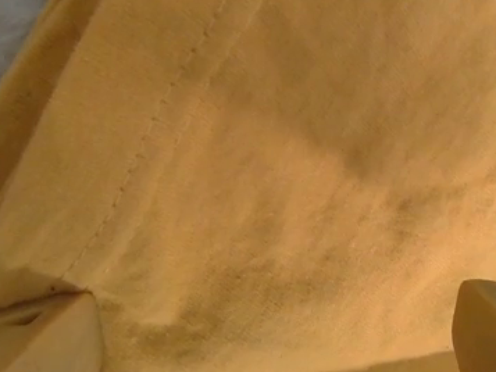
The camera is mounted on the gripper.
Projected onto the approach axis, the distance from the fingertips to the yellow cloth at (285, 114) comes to 2.3 centimeters.
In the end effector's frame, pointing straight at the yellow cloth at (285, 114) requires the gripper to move up.
